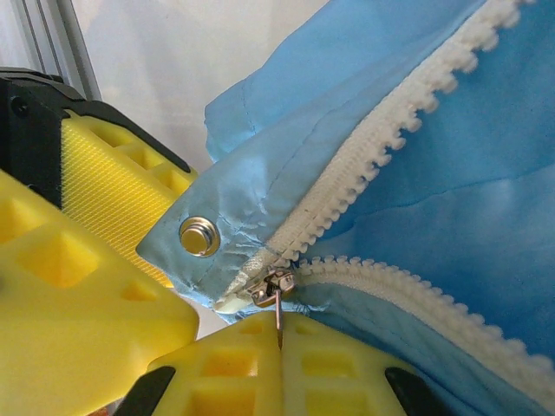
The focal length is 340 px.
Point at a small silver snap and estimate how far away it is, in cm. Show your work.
Pixel: (199, 236)
Edge pixels: (179, 237), (219, 237)
Size in the image = 219 - 179 = 40 px
True size: about 1.1 cm
Depth = focal length * true size / size in the image = 340 * 1.1 / 40 = 9.4 cm
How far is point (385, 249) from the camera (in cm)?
8.9
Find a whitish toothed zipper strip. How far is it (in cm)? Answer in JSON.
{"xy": [390, 130], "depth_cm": 7.0}
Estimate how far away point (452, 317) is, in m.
0.069
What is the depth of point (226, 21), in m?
0.177
